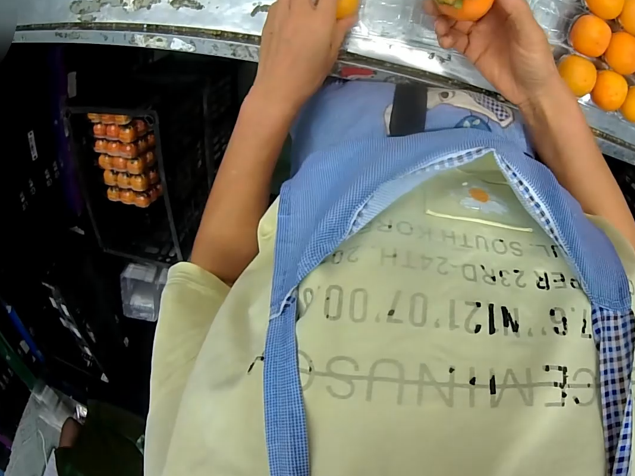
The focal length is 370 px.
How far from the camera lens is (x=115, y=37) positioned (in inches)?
14.53

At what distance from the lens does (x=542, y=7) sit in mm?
289

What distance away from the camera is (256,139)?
1.013ft

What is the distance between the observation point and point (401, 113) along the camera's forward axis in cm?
29.9

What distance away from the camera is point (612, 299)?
14.2 cm

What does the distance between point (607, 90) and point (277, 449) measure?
1.515 ft

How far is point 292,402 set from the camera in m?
0.150

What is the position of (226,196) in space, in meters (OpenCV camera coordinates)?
(-0.085, -0.036, 0.331)

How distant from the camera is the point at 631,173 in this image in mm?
886

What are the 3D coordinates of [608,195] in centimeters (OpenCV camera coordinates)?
(25.9, -3.4, 25.2)

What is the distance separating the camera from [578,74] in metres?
0.294

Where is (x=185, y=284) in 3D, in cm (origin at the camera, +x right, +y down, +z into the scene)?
(-10.7, 3.8, 27.9)

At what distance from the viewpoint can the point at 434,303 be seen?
0.154 meters

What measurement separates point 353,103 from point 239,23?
0.593ft
